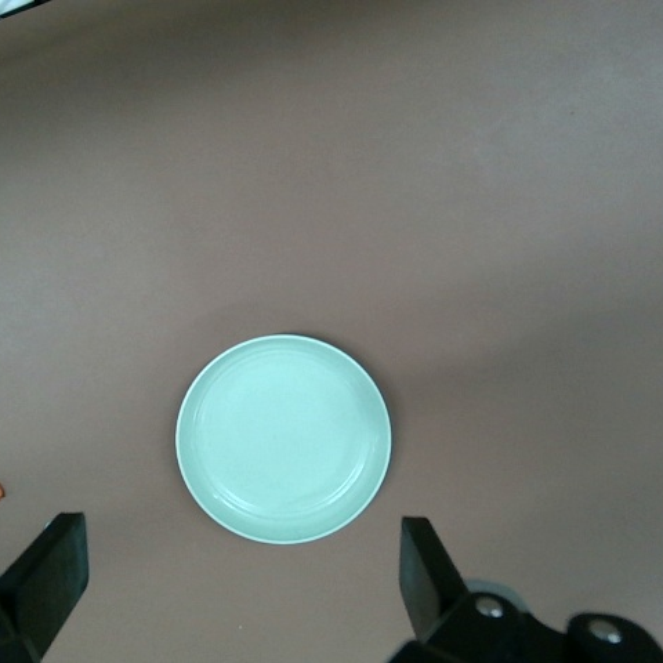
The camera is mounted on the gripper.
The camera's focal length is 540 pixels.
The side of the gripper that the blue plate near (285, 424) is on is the right.
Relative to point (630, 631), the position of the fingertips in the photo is higher.
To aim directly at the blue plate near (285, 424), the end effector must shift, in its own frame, down.
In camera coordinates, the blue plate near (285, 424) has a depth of 511 millimetres.
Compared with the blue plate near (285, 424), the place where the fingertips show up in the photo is lower.
